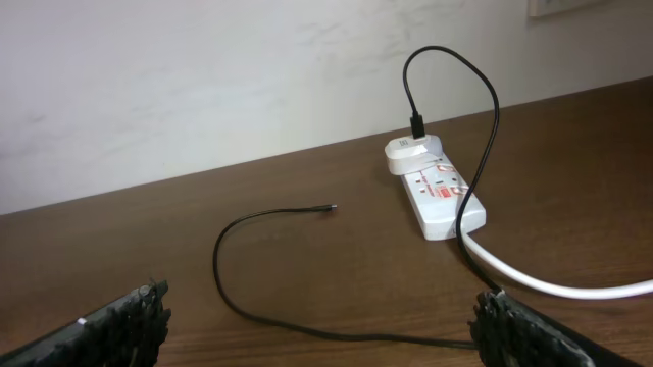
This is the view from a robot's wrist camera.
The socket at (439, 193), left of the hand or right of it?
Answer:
Compared with the jaws, the socket at (439, 193) is off to the right.
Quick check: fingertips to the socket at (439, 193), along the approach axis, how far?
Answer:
Projected onto the approach axis, the distance from the fingertips to the socket at (439, 193) comes to 260 millimeters.
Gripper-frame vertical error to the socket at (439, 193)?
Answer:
The gripper's vertical error to the socket at (439, 193), expressed in its own frame, is 92 millimeters down.
